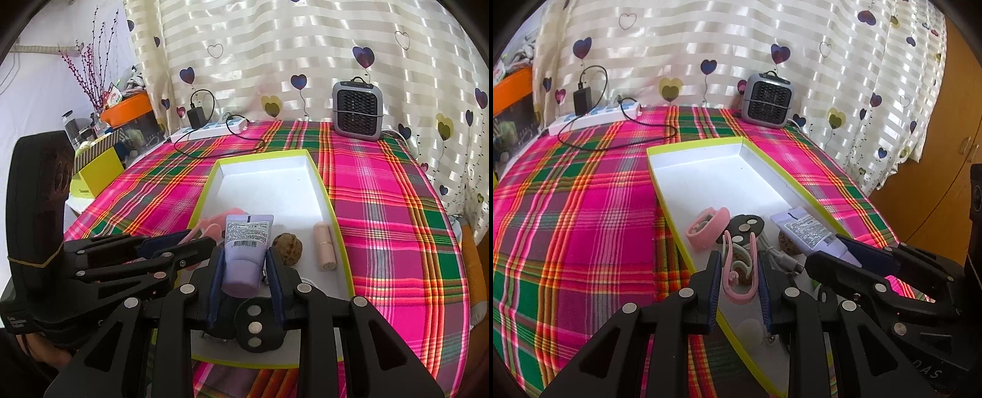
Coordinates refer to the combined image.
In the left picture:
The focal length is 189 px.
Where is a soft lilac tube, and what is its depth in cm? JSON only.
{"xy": [246, 248], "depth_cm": 11.3}
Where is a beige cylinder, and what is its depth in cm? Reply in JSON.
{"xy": [325, 246], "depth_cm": 16.2}
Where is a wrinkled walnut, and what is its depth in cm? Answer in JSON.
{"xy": [288, 247], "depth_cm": 15.9}
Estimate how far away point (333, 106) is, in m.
0.352
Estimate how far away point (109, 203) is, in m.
0.369
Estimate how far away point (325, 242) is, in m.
0.165
